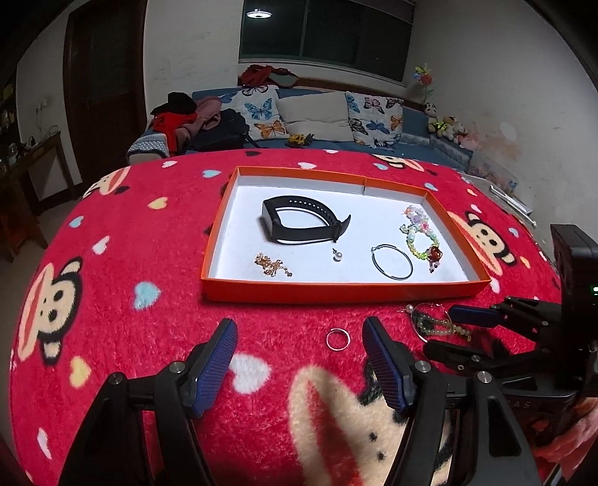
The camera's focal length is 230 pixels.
The distance from the camera to the spot at pixel (319, 272) exceeds that to the orange tray at (335, 292) by 3.9 cm.
The real-world distance between the red monkey-print blanket at (111, 298) and the spot at pixel (300, 116) is approximately 174.0 cm.
The estimated depth of the red monkey-print blanket at (111, 298) from the camera is 16.6 cm.
The distance of the pearl earring at (338, 256) from the orange tray at (335, 292) is about 6.3 cm.
In this image, the depth of the pearl earring at (338, 256) is roughly 23.1 cm.
From the look of it, the spot at pixel (357, 121) is 157.6 cm from the camera.
The distance from the camera to the spot at pixel (420, 278) is 22.5 cm.
